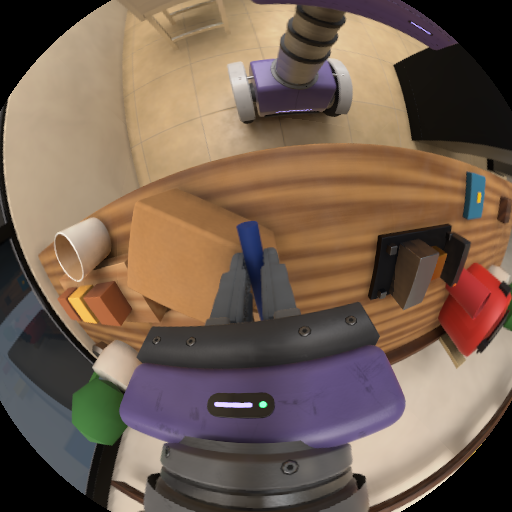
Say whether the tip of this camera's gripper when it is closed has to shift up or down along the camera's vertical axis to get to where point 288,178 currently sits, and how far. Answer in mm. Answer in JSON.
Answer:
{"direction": "up", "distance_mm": 111}

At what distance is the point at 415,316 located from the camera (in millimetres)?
368

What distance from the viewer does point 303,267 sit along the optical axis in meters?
0.284

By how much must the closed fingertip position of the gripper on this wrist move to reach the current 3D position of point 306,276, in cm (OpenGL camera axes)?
(8.5, -2.8, -13.9)

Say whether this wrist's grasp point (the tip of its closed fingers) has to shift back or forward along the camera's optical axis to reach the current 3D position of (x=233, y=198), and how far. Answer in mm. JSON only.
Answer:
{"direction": "forward", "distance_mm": 80}

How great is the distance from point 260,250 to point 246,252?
0.011 meters

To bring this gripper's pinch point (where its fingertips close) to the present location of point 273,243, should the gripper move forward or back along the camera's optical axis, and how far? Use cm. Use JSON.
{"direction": "forward", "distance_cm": 5.5}

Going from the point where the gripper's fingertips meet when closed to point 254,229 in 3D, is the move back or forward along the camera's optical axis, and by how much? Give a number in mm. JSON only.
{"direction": "back", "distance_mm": 30}

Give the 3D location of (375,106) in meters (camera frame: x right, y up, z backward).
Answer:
(0.809, 1.012, -0.693)

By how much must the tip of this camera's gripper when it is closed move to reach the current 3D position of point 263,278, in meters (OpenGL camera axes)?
(0.004, -0.007, 0.044)

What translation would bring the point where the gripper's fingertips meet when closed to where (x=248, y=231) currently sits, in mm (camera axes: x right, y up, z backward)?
(-6, 24, 31)

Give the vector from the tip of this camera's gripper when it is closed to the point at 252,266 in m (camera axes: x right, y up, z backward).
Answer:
(-0.003, -0.001, 0.017)

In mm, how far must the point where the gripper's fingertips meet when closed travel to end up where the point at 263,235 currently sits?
71

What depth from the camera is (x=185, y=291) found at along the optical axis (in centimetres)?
18.4

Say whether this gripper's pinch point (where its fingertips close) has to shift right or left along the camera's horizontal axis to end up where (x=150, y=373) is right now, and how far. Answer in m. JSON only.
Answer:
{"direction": "left", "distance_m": 0.039}

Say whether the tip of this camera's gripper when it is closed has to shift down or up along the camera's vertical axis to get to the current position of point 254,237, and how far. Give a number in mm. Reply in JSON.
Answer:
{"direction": "up", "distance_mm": 20}

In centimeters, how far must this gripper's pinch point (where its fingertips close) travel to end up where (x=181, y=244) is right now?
7.4

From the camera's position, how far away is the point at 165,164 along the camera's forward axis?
0.933m

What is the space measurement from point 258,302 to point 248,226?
2.77 inches
